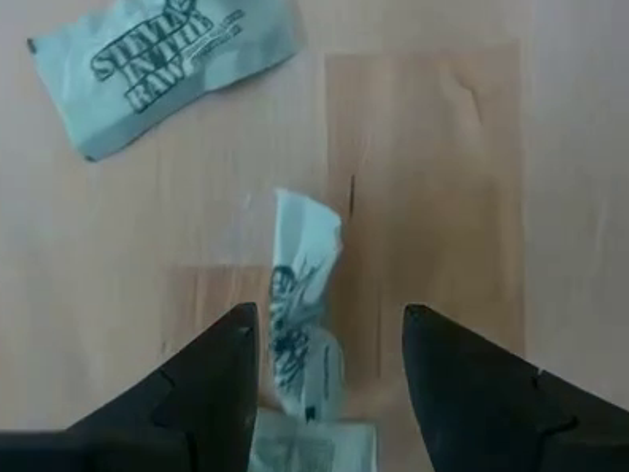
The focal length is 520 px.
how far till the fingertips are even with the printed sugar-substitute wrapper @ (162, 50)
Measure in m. Roughly 0.030 metres
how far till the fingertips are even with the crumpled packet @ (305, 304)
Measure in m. Roughly 0.006 metres
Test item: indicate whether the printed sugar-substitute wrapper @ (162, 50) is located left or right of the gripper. Left
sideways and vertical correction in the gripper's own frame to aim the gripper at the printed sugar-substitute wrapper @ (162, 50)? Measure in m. Left by 0.039 metres / up by 0.055 metres
